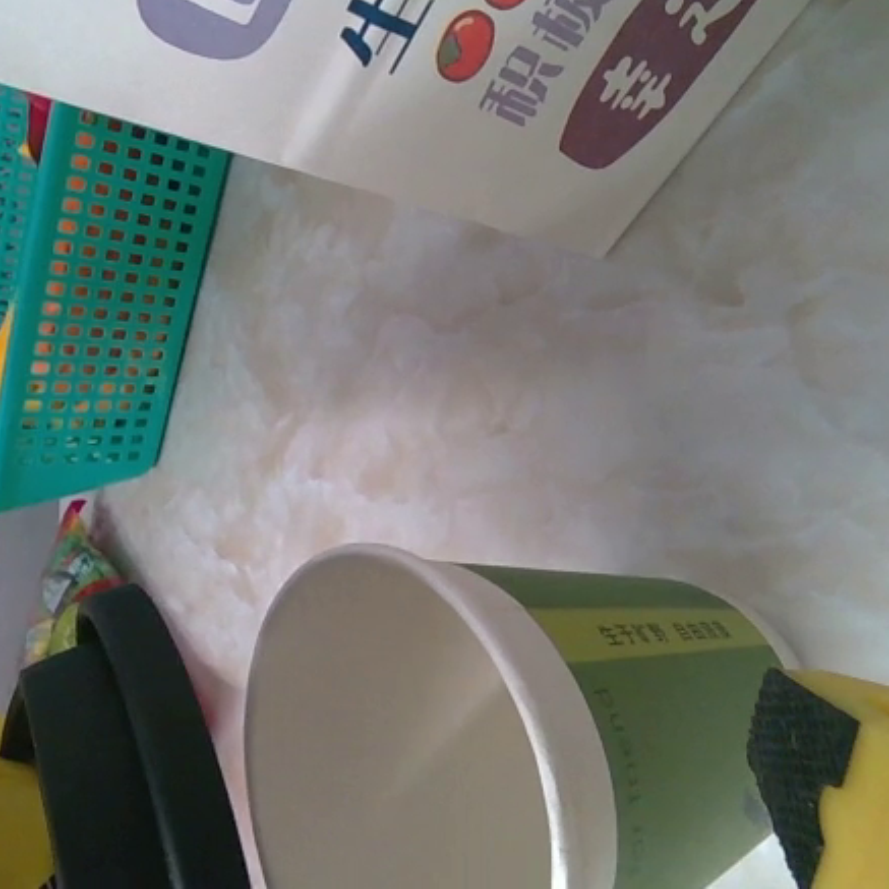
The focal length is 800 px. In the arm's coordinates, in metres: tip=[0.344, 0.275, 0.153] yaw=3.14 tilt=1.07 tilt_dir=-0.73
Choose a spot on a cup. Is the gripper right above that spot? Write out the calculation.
Cup: pixel (629, 666)
Spot straight below the gripper: (883, 632)
Error right in the picture: about -0.011 m
Error up in the picture: about -0.002 m
Picture right, in the arm's axes = (cos(yaw), sin(yaw)) = (cos(3.14), sin(3.14)) = (-1.000, 0.002)
Picture up, in the arm's axes = (-sin(yaw), cos(yaw)) = (-0.002, -1.000)
Move = error right * picture right + error up * picture up = -0.011 * (-1.000, 0.002) + (-0.002) * (-0.002, -1.000) = (0.011, 0.002) m
Target = tip + move = (0.344, 0.275) + (0.011, 0.002) = (0.355, 0.277) m
Length of the move = sqrt(0.011^2 + 0.002^2) = 0.011 m
Lined up (within 0.02 m)? 0.011 < 0.02, so yes
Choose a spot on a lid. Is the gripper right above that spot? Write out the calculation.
Lid: pixel (131, 747)
Spot straight below the gripper: (883, 632)
Error right in the picture: about -0.037 m
Error up in the picture: about -0.009 m
Picture right, in the arm's axes = (cos(yaw), sin(yaw)) = (cos(3.14), sin(3.14)) = (-1.000, 0.002)
Picture up, in the arm's axes = (-sin(yaw), cos(yaw)) = (-0.002, -1.000)
Move = error right * picture right + error up * picture up = -0.037 * (-1.000, 0.002) + (-0.009) * (-0.002, -1.000) = (0.037, 0.009) m
Target = tip + move = (0.344, 0.275) + (0.037, 0.009) = (0.381, 0.284) m
Length of the move = sqrt(0.037^2 + 0.009^2) = 0.038 m
Lined up (within 0.02 m)? 0.038 >= 0.02, so no
